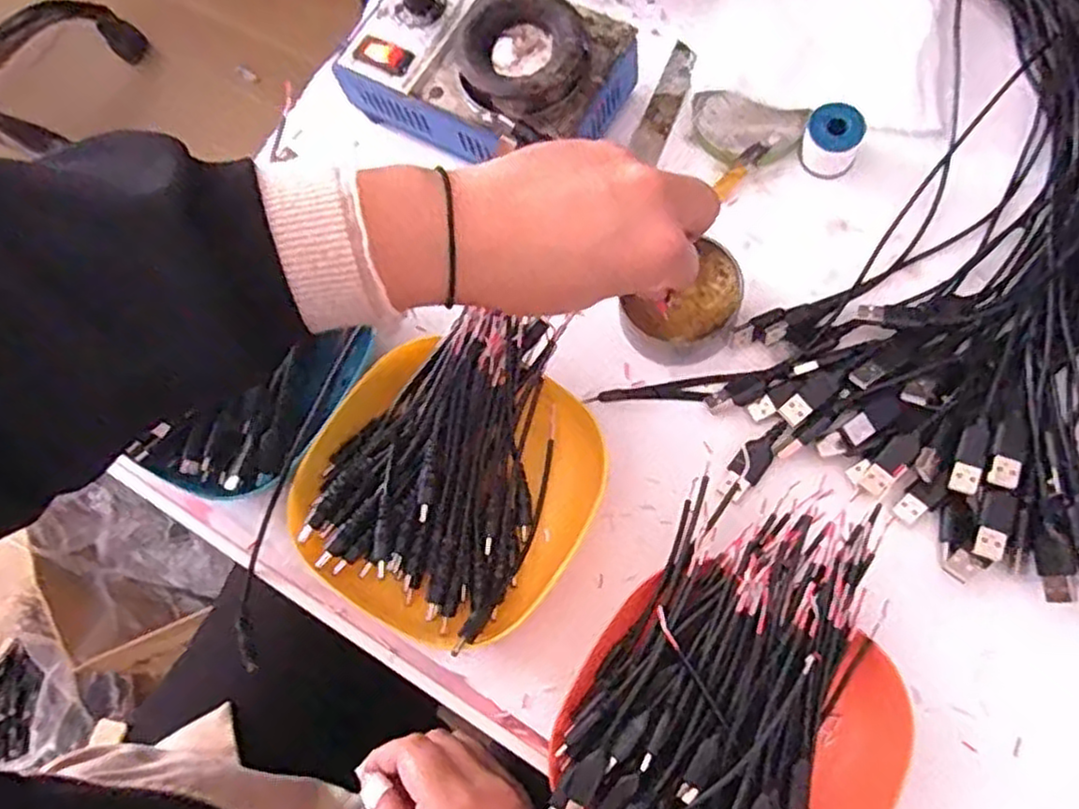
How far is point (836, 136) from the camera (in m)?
0.385
